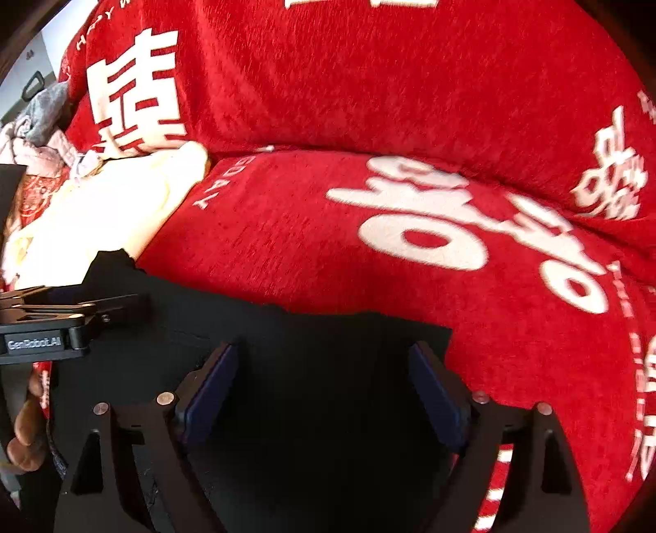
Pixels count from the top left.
From the lens, the spot at <533, 291> is about seventeen centimetres away.
The spot at <266, 288> appears at a camera distance of twenty centimetres.
From where the picture was taken, the spot at <252, 410> is about twelve centimetres away.
Measured from the camera, the spot at <256, 367> is thirteen centimetres away.
For the spot at <268, 473> versus the spot at <142, 217>, the deeper object is the spot at <142, 217>.
Between the spot at <268, 473> and the spot at <256, 367>, the distance is six centimetres.
The distance between the lens and the spot at <225, 306> is fifteen centimetres.
Measured point to point, the spot at <266, 288> and the spot at <225, 306> are five centimetres apart.
